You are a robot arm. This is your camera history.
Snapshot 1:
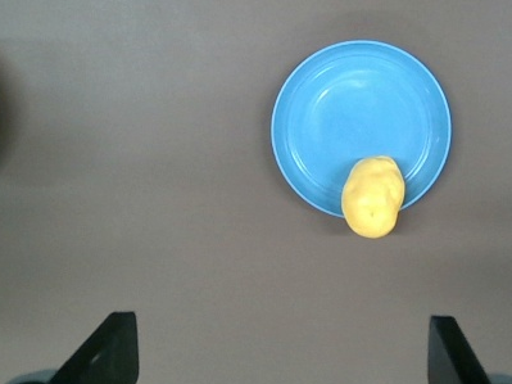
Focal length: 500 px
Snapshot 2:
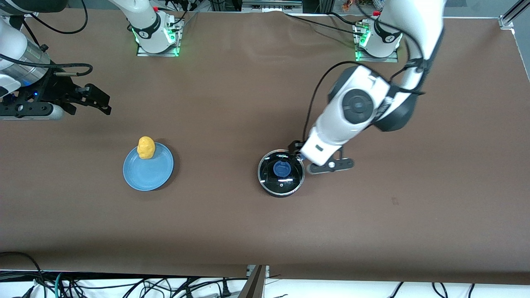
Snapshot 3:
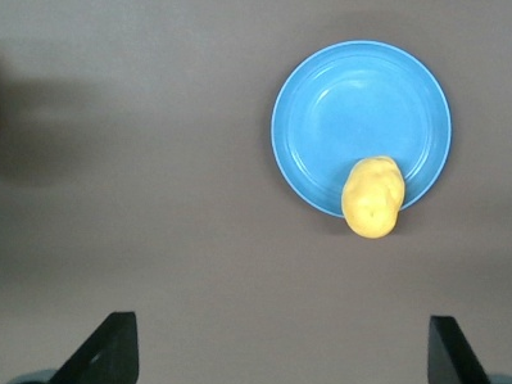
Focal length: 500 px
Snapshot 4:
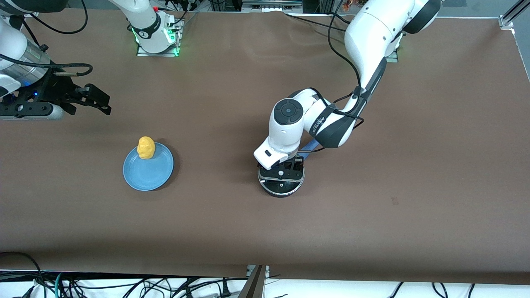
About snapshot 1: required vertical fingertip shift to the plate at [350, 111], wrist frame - Up 5.2 centimetres
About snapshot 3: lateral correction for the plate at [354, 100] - Right 5.4 centimetres
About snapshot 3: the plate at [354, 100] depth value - 57.0 centimetres
